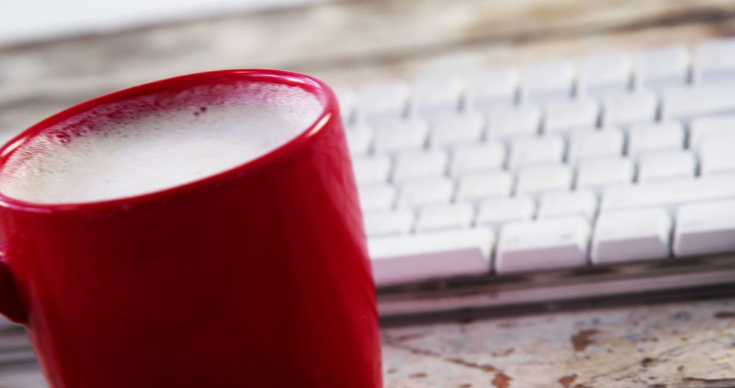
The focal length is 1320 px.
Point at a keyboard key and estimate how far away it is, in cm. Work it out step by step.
Pixel: (431, 255)
Endpoints: (370, 262), (493, 246)
Size in the image = √((493 − 370)² + (262 − 246)²) = 124 px
Real size ≈ 3.7 cm
Depth = focal length × real size ÷ size in the image = 1320 × 3.7 ÷ 124 = 39.4 cm
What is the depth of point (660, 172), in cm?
40.8
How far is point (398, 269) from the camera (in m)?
0.396
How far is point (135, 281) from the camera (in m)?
0.309
